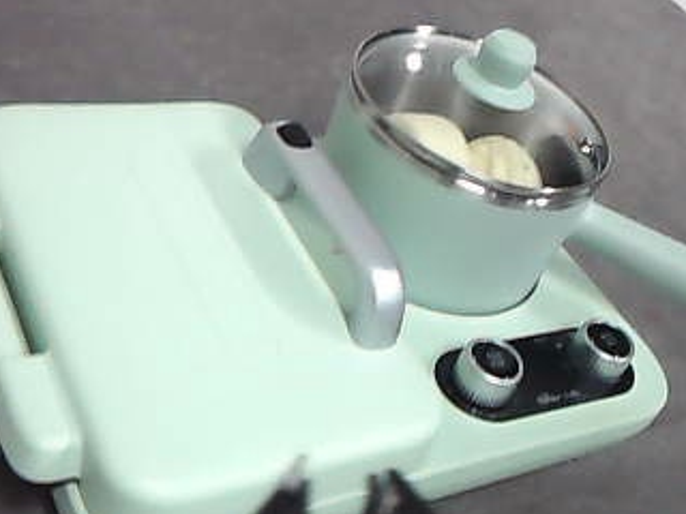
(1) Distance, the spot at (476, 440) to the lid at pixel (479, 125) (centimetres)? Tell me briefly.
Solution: Around 17.1 cm, point to point.
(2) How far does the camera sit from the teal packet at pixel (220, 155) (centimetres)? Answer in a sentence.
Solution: No teal packet in view, so I can't say.
